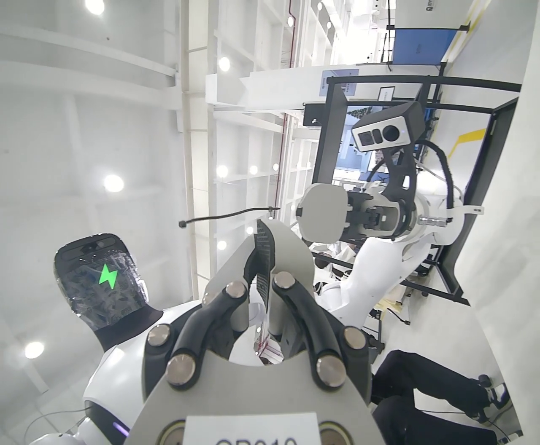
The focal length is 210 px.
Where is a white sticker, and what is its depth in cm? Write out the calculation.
Pixel: (272, 428)
Edges: (185, 428), (318, 428)
Size in pixels = 318 − 185 = 133 px
Real size ≈ 3.1 cm
Distance = focal length × real size ÷ size in pixels = 210 × 3.1 ÷ 133 = 4.9 cm
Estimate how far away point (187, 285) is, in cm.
419.1
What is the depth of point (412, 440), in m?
0.585
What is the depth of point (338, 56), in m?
4.650
